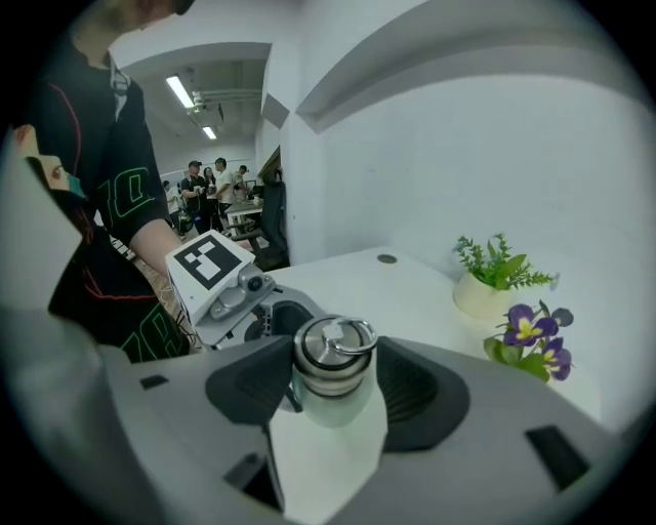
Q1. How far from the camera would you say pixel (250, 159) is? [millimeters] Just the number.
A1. 3153

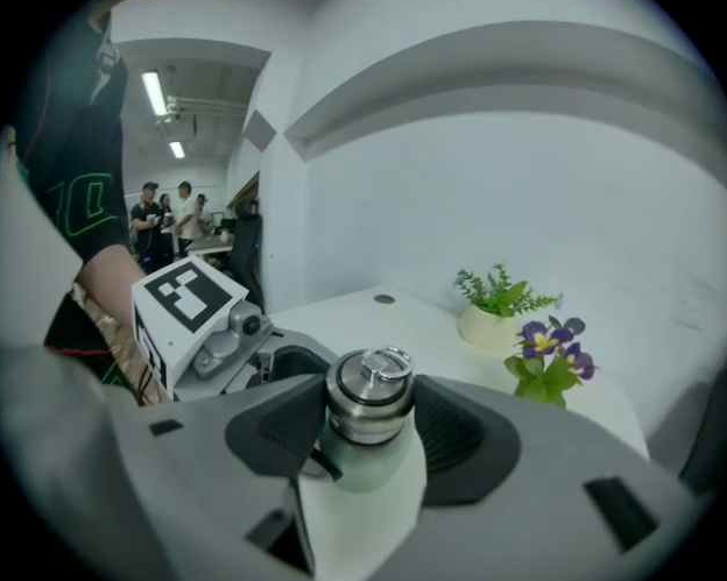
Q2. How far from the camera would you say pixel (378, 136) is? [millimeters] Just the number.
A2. 515

